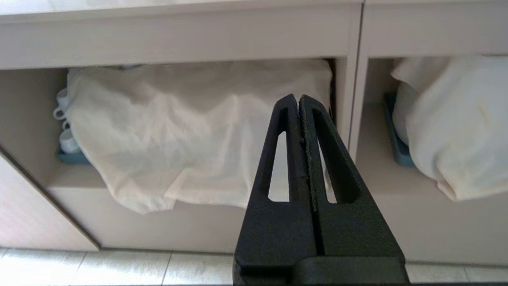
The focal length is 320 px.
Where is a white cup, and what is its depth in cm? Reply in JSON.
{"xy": [69, 145], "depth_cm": 90.1}
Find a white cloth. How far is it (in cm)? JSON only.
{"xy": [169, 121], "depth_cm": 78.7}
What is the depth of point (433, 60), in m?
0.651
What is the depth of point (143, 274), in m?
1.078
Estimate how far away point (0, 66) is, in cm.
58.6
